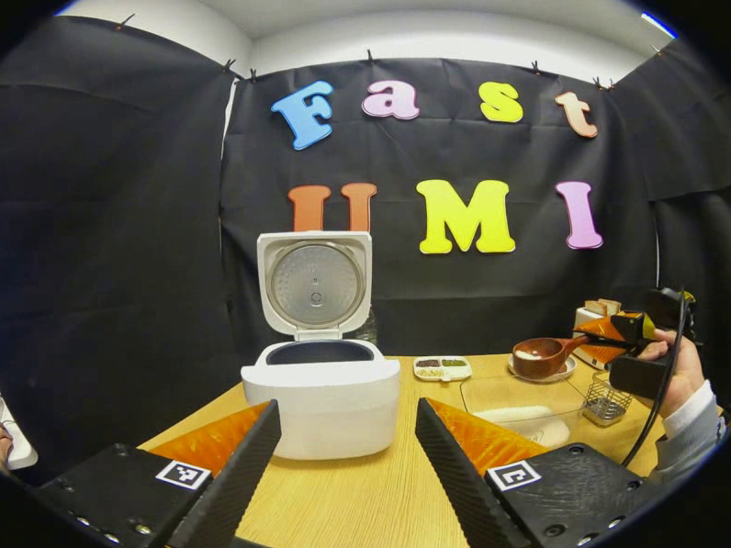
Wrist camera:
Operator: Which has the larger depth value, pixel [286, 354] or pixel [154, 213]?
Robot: Pixel [154, 213] is more distant.
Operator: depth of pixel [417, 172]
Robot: 97.3 centimetres or so.
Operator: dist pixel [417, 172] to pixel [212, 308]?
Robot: I'd say 91.6 centimetres.
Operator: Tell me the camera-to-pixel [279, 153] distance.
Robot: I'd estimate 101.7 centimetres.
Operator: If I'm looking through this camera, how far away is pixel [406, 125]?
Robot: About 96.5 centimetres.
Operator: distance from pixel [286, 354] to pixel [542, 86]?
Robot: About 147.0 centimetres apart.
